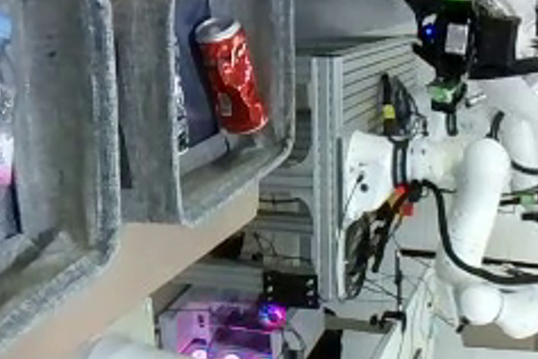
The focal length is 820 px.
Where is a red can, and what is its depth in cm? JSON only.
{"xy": [241, 112], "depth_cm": 88.9}
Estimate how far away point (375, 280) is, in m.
2.420
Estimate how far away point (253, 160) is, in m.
0.906
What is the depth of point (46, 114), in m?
0.604
